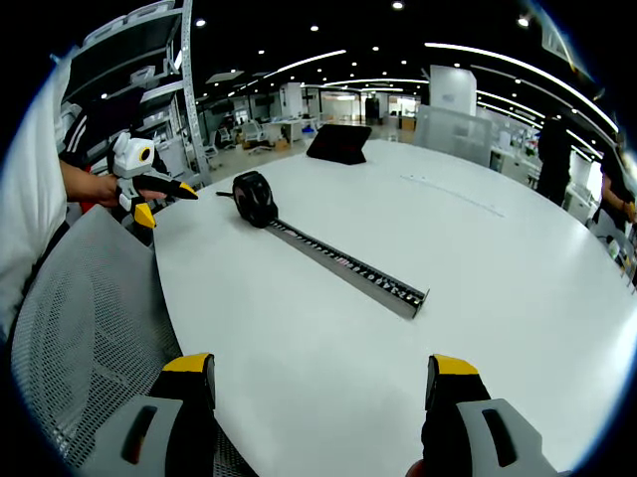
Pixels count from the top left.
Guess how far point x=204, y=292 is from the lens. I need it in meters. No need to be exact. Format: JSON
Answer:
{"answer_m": 0.23}
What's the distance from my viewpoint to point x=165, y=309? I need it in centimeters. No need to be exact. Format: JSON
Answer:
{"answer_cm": 23}
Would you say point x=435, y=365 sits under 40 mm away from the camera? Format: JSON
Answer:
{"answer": false}
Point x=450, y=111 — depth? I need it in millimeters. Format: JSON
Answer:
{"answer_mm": 817}
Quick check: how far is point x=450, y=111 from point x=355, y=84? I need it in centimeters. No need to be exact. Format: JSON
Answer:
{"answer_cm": 555}
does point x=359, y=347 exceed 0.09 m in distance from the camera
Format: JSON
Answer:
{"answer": true}
